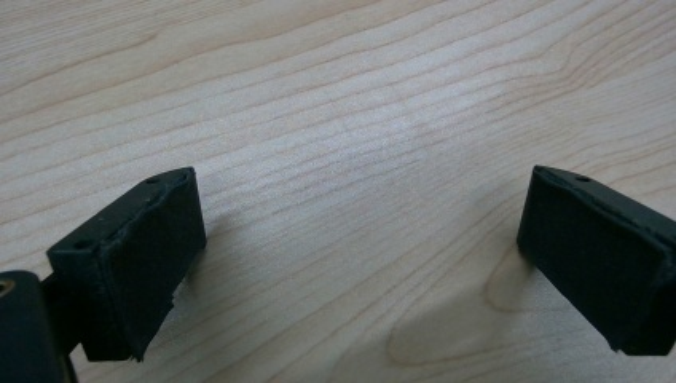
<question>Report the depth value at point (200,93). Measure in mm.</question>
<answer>Approximately 117 mm.</answer>
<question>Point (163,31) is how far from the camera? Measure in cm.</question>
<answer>Approximately 12.8 cm.</answer>
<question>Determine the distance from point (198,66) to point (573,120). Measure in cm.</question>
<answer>Approximately 13.0 cm.</answer>
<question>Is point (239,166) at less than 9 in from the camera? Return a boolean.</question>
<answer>True</answer>
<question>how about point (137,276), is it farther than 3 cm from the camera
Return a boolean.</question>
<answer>True</answer>
